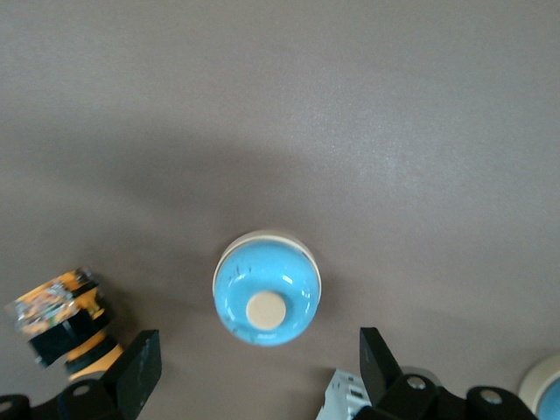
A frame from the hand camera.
How far apart are point x=17, y=325 and the bell at x=267, y=290 in real space, point to point? [cm] Answer: 17.2 centimeters
Find the depth of the bell at x=267, y=290. [cm] Answer: 17.2 centimeters
How far does the camera sit from point x=47, y=18? [cm] Answer: 18.6 centimeters
Depth reading at point x=17, y=325? [cm] Answer: 21.6 centimeters
How far from the camera would you say point x=458, y=69 is? [cm] Answer: 18.9 centimeters
